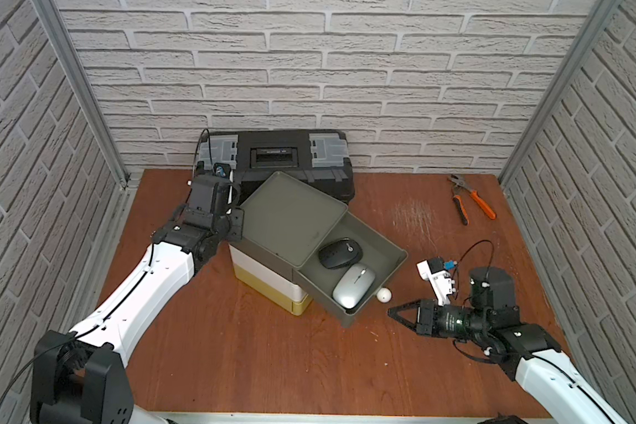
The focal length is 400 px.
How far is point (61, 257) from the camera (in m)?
0.959
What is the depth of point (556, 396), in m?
0.514
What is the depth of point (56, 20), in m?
0.880
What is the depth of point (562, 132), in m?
1.015
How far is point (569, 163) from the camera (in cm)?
98.3
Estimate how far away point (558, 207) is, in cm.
102.4
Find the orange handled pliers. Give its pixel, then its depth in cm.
(457, 192), 119.7 cm
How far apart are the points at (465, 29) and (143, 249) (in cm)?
96.0
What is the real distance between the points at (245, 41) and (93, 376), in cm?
78.7
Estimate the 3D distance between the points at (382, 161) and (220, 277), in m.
0.597
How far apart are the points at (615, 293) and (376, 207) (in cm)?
57.8
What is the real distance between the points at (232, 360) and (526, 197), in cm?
94.4
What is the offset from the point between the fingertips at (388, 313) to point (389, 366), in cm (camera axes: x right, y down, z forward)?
2.5, 13.6, 8.9
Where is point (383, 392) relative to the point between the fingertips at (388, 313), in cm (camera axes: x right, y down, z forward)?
0.3, 17.9, 5.4
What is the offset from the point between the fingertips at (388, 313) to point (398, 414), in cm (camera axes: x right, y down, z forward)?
2.8, 21.2, 2.9
